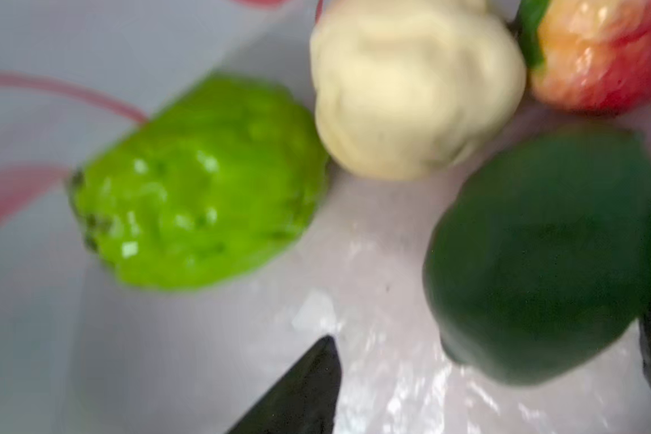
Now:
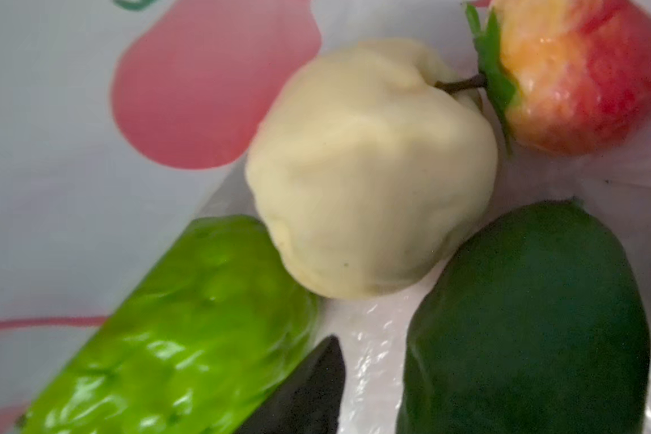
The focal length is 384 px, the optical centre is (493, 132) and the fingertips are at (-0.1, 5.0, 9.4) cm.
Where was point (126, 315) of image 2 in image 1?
[178, 122]
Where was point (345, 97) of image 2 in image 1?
out of view
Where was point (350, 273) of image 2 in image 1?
[381, 145]
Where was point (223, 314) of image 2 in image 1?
[260, 150]
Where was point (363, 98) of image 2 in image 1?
[438, 2]
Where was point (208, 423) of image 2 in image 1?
[224, 240]
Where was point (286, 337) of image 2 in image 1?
[301, 194]
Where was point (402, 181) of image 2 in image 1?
[450, 81]
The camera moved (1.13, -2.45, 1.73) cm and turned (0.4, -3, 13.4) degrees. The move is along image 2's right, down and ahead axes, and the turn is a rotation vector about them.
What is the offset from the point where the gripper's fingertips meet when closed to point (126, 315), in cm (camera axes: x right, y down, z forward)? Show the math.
Same point in image 1: (178, 122)
Lens distortion: small, but non-square pixels can throw off triangulation
Depth by eye ~ 9.8 cm
Right of the camera ~ -9.5 cm
Down from the camera ~ 4.4 cm
Offset = (right, down, depth) - fingertips = (-9.5, 4.4, 9.8) - (-0.1, 5.0, 9.4) = (-9.4, -0.6, 0.4) cm
Between the fingers? no
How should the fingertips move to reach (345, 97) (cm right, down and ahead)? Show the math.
Same point in image 1: out of view, so can't triangulate
Depth by eye ~ 9.2 cm
Right of the camera = (x - centre x) * depth / focal length = (345 - 493) * 9.2 / 384 = -3.5 cm
Down from the camera = (y - centre y) * depth / focal length = (97 - 132) * 9.2 / 384 = -0.8 cm
Offset = (right, down, depth) - fingertips = (-3.5, -0.8, 9.2) - (-0.1, 5.0, 9.4) = (-3.4, -5.8, -0.2) cm
Between the fingers? no
